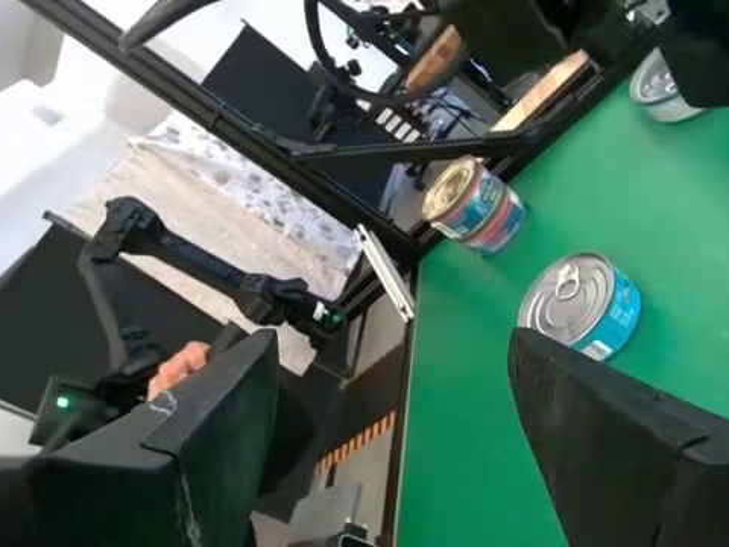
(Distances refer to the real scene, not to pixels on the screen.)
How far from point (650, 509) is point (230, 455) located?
0.058m

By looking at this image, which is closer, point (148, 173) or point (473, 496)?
point (473, 496)

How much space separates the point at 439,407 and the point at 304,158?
35.9cm

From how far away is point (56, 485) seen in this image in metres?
0.037

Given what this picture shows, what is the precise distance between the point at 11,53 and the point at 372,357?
130.00 inches

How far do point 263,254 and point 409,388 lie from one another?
273.7 centimetres

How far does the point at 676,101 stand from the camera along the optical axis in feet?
1.300

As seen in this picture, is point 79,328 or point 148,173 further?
point 148,173

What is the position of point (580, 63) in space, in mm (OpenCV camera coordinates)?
(265, -258, 603)

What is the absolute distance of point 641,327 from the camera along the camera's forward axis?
336 mm

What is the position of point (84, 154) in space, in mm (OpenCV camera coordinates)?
(-2044, -869, 3548)

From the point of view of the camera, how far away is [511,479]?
1.179 feet

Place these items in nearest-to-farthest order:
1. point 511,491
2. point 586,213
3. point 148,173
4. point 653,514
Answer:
point 653,514, point 511,491, point 586,213, point 148,173

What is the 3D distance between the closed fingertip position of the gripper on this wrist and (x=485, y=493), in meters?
0.313

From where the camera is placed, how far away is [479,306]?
0.525 metres

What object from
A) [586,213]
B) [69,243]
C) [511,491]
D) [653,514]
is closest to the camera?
[653,514]

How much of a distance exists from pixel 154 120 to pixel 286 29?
52.13 inches

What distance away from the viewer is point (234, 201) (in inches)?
126.54

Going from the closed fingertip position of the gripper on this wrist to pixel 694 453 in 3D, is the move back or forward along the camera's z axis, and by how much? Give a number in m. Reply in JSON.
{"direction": "back", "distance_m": 0.051}

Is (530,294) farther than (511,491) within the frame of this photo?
Yes

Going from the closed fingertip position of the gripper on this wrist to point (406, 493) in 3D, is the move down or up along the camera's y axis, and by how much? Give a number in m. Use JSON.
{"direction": "down", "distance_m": 0.183}

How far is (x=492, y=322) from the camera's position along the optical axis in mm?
488

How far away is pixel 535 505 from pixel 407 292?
1.207ft

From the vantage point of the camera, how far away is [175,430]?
6.3cm

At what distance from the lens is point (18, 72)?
11.774 feet

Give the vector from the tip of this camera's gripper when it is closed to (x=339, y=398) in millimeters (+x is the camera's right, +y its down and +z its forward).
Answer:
(-152, 689, 2688)

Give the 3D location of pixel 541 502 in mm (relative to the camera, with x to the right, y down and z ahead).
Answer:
(117, 152, 328)
